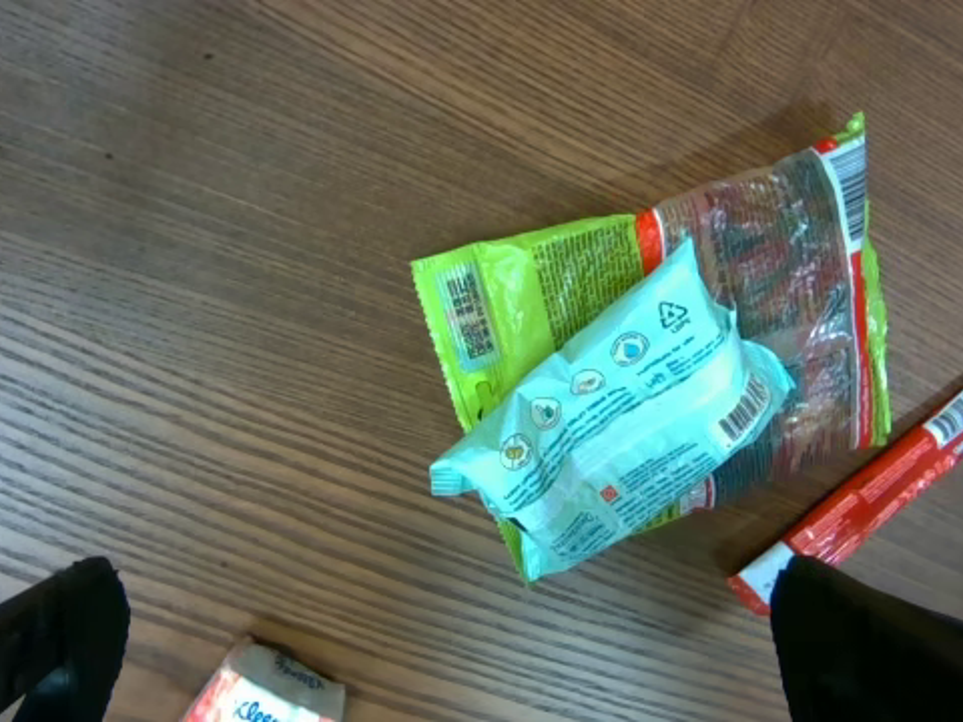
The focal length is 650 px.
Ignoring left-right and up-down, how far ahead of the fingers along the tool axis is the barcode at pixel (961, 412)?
0.184 metres.
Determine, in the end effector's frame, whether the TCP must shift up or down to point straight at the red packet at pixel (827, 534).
Down.
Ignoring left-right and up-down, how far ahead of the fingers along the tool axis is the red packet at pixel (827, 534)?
0.156 metres.
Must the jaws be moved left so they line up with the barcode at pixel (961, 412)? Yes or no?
No.
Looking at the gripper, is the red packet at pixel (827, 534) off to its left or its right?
Right.
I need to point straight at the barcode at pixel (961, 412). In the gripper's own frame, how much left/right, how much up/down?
Right by 0.232 metres / down by 0.077 metres.
